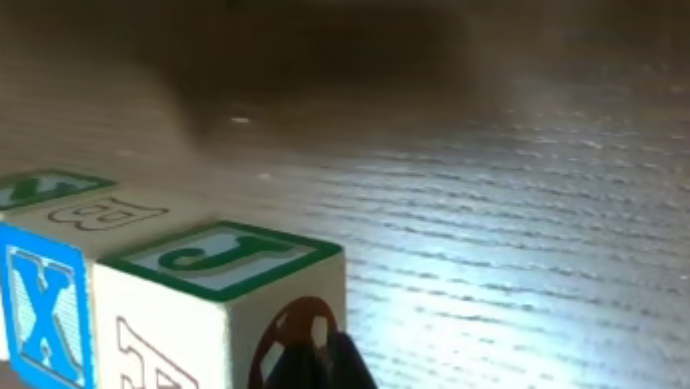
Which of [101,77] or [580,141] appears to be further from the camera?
[101,77]

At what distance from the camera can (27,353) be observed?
118 mm

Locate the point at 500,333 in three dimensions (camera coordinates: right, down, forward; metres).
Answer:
(0.039, 0.035, 0.170)

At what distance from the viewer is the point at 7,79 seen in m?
0.216

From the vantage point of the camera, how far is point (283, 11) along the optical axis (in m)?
0.172

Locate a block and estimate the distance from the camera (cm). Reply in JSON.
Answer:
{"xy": [167, 365], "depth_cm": 9.6}

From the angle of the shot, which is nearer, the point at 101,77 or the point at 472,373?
the point at 472,373

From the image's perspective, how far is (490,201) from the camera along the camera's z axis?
163 millimetres

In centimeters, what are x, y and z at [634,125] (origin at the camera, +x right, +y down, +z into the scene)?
(6.4, -1.5, 14.7)

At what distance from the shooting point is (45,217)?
11.9cm

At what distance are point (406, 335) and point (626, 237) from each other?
0.202 feet

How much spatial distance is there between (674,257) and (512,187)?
0.124 ft

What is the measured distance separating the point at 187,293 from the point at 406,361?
0.338 ft

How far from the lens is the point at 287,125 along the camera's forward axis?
0.587 ft

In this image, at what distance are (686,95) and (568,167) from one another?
29 mm

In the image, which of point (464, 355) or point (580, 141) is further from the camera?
point (464, 355)

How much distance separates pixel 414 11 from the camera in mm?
159

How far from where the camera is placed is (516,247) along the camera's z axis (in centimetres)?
16.3
